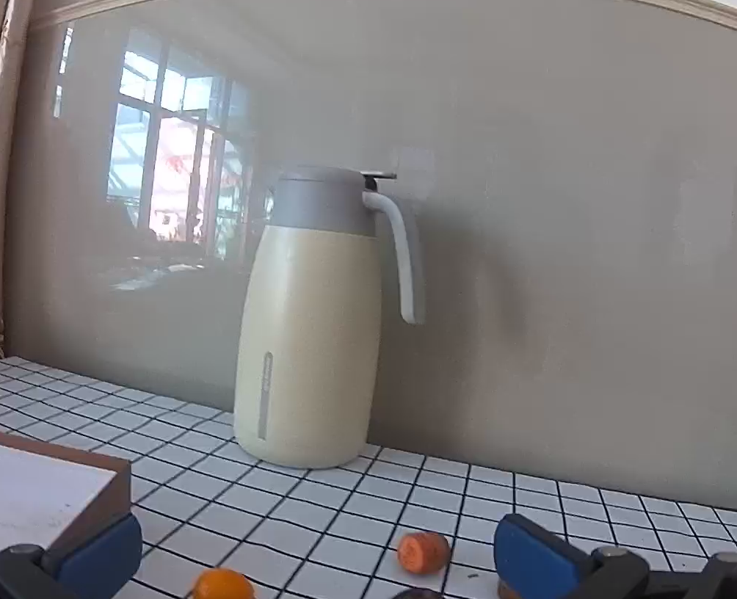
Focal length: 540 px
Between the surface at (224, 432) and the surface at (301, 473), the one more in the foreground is the surface at (301, 473).
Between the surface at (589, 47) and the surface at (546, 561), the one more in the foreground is the surface at (546, 561).
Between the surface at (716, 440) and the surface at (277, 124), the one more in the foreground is the surface at (716, 440).
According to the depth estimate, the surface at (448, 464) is 54.2 centimetres from the camera.
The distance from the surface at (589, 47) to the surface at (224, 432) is 58.1 centimetres.
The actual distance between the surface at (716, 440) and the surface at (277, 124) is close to 61.7 centimetres.
